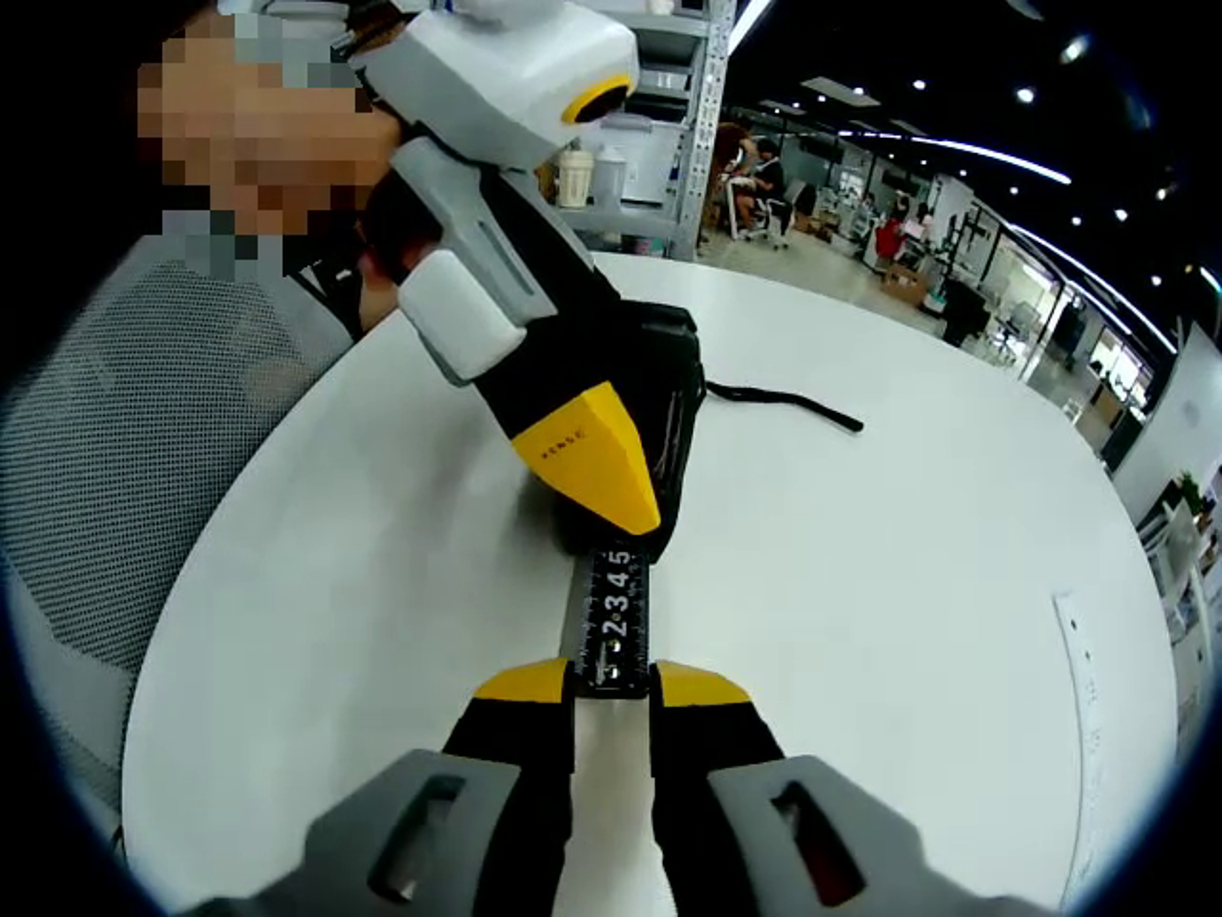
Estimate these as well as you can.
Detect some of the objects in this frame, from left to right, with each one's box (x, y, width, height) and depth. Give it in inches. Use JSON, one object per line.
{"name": "metal shelf", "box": [558, 204, 120, 37], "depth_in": 31.3}
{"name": "cardboard box", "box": [882, 264, 48, 42], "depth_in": 124.0}

